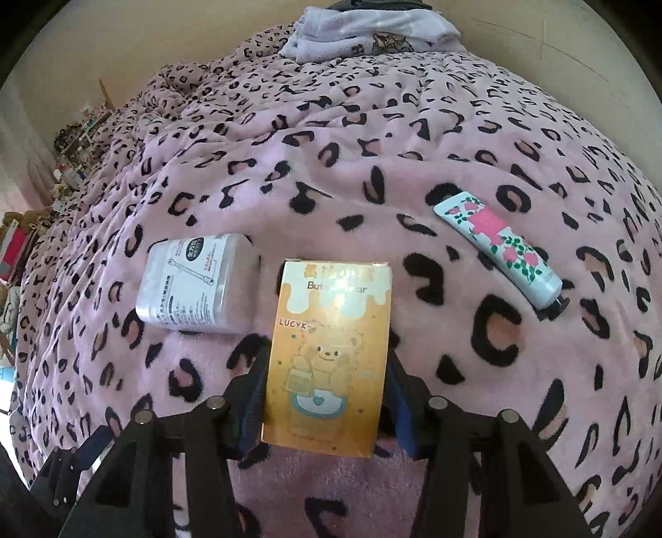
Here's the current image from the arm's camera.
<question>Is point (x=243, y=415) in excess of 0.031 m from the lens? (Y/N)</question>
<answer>Y</answer>
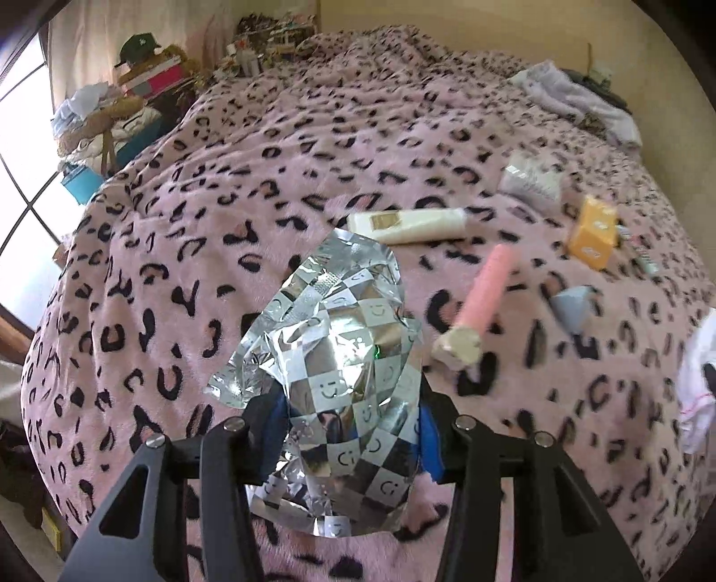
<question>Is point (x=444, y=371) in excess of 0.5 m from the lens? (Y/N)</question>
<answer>N</answer>
